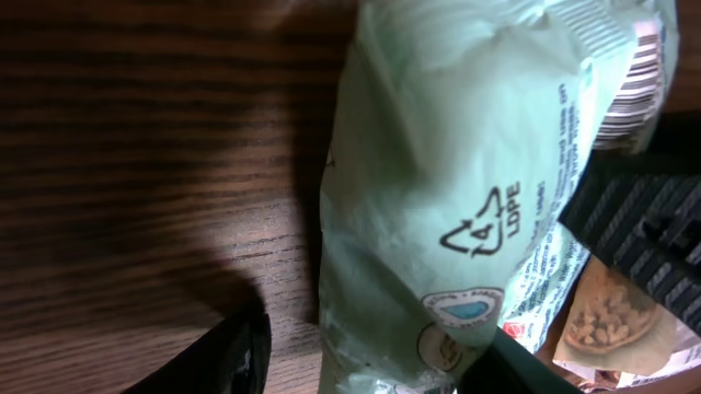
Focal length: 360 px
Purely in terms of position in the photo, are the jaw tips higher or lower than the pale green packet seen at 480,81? lower
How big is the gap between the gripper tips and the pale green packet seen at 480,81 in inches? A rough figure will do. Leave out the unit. 3
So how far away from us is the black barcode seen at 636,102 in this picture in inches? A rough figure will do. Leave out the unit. 3
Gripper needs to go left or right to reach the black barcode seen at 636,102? right
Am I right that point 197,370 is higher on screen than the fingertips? no
